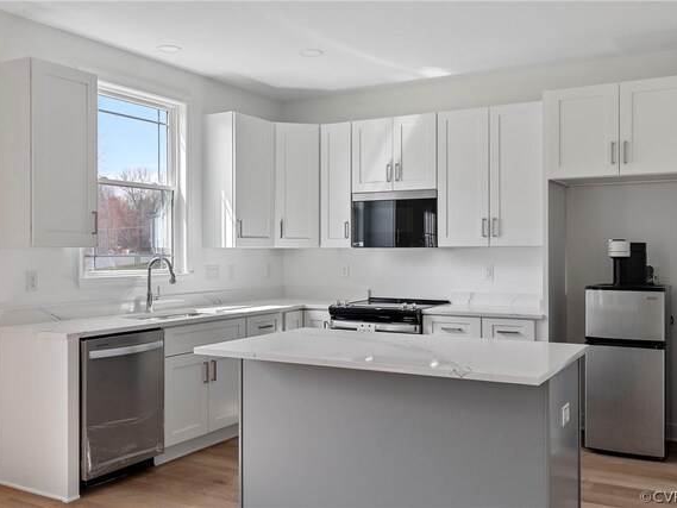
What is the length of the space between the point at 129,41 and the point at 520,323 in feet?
10.2

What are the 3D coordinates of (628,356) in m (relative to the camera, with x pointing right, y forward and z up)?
(1.81, 4.22, -0.64)

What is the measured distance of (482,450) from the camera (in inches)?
99.6

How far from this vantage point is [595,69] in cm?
483

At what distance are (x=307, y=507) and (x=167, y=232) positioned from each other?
2630 mm

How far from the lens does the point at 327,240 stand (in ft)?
18.0

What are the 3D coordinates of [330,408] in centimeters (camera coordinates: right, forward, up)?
(-3, 283, -65)

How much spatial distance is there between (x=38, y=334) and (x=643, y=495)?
3262mm

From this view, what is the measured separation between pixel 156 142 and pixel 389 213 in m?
1.79

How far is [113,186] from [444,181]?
2.32 m

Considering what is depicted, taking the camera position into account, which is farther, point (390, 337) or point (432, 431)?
point (390, 337)

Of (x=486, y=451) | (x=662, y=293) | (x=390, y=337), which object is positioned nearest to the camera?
(x=486, y=451)

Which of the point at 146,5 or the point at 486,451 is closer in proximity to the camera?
the point at 486,451

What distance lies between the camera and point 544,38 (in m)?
4.29

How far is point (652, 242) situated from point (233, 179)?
2.98 meters

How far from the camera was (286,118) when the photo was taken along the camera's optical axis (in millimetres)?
6108

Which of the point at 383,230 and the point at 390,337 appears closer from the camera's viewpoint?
the point at 390,337

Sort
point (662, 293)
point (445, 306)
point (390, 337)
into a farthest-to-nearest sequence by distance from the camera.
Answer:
point (445, 306) > point (662, 293) > point (390, 337)

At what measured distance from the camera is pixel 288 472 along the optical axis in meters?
2.93

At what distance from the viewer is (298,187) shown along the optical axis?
17.9 ft

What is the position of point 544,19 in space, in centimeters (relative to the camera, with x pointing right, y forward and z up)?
(119, 393, 136)

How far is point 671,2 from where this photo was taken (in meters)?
3.67

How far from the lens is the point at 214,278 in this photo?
17.2 feet
